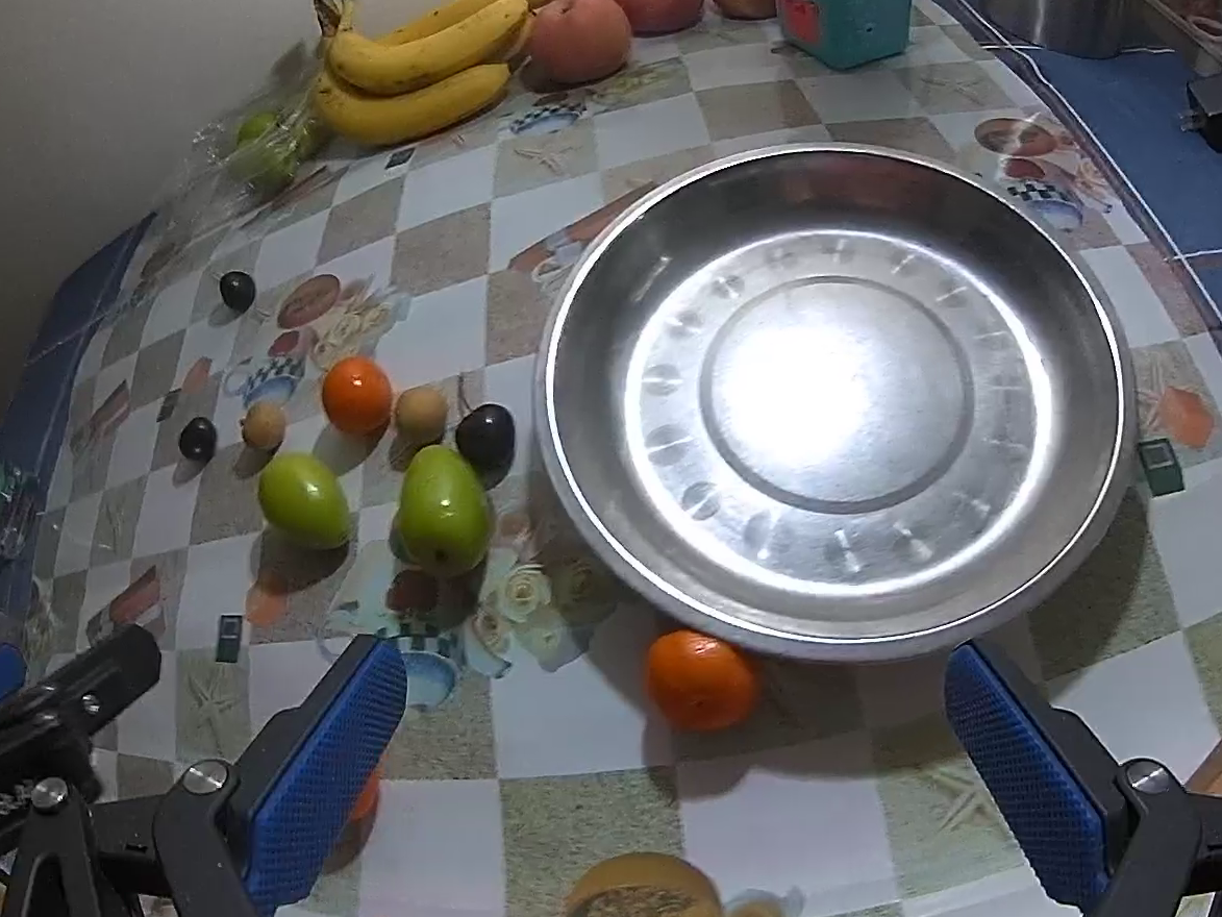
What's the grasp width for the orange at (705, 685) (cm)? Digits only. 3.4
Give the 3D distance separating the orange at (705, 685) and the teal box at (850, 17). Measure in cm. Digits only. 37.9
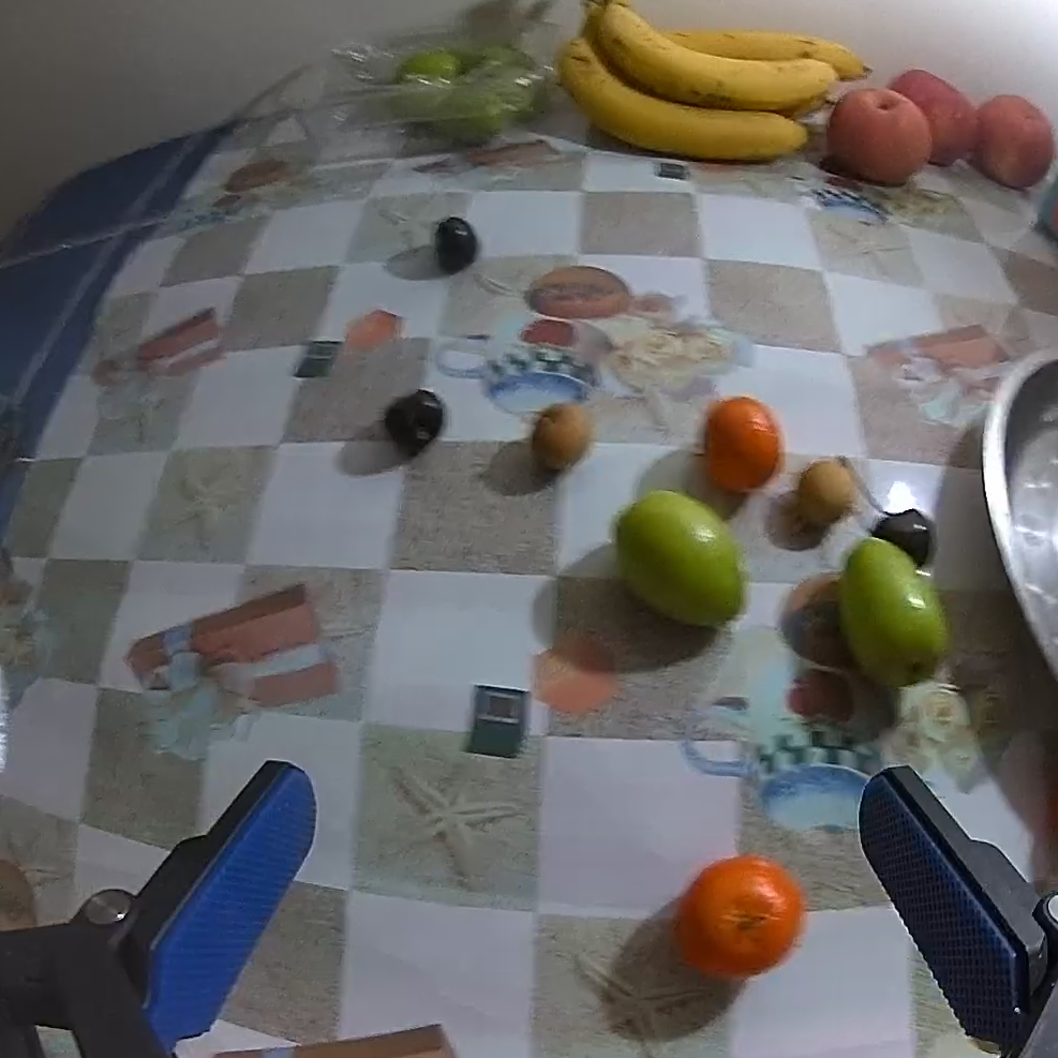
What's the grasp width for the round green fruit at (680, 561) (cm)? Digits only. 5.2
